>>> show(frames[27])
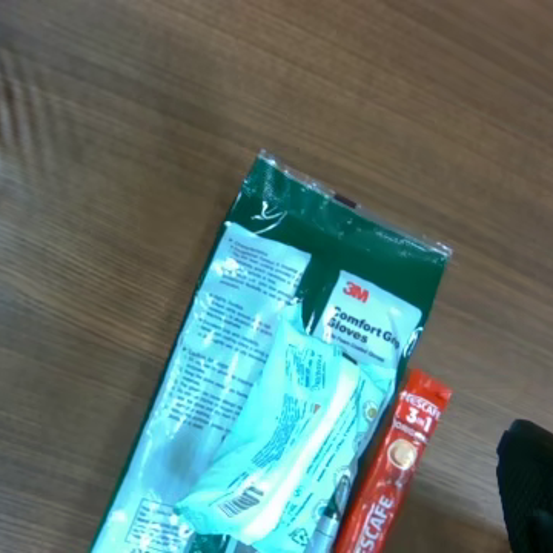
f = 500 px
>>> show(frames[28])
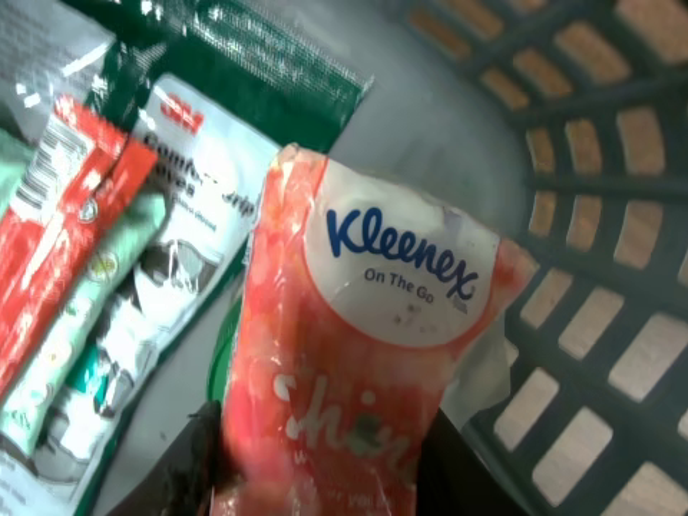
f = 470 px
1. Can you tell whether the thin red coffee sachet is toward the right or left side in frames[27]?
right
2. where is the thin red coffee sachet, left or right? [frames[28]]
left
